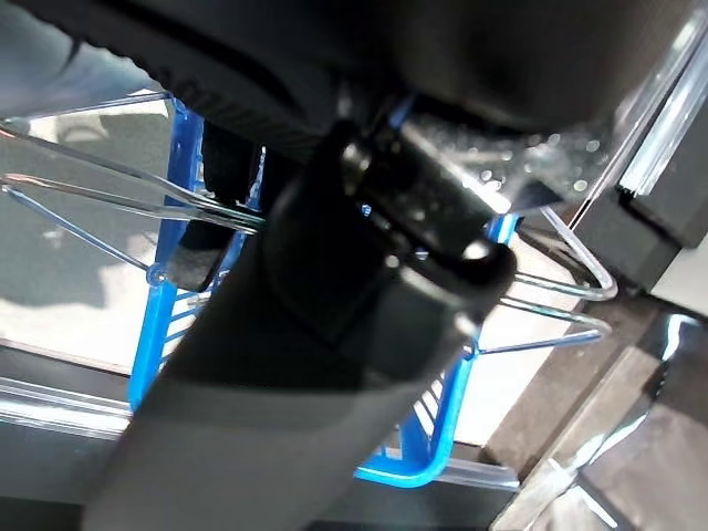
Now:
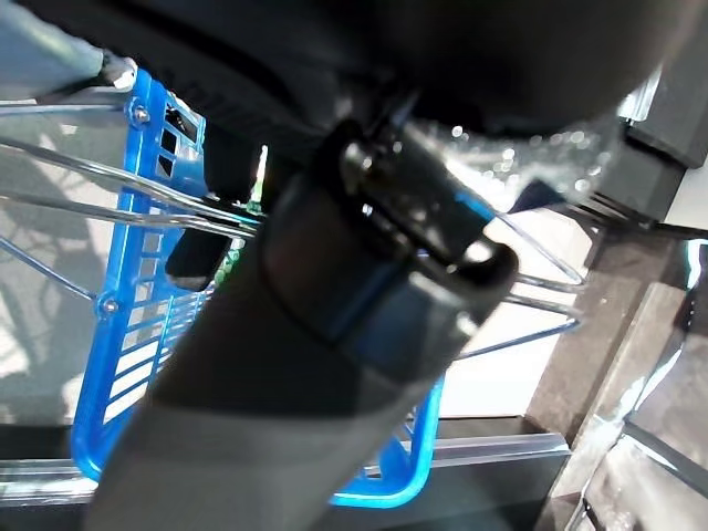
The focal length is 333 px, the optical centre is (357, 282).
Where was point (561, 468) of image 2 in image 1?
[507, 504]
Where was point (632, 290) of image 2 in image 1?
[608, 349]
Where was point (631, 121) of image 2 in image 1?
[634, 193]
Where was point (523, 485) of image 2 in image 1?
[468, 511]
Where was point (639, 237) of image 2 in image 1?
[626, 301]
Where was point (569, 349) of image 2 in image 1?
[539, 391]
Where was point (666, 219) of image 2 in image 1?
[653, 290]
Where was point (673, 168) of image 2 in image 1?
[668, 245]
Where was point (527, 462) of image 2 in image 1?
[476, 491]
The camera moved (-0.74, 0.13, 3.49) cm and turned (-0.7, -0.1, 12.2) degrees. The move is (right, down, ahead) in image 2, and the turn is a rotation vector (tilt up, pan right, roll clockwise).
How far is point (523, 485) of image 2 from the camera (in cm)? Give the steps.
In image 1: (468, 511)
Lens distortion: small
With the camera's turn undone = (468, 511) rotated by (0.7, 0.1, -12.2) degrees = (513, 477)
Shift in x = 513 - 523 = -10 px
Pixels from centre = 513 - 357 = 156 px
Depth = (focal length * move right - pixels from centre * move ahead) / shift = (333 * (-0.74) - 156 * 3.49) / (-10) = (-246.42 - 544.44) / (-10) = -790.86 / (-10) = 79.1 cm
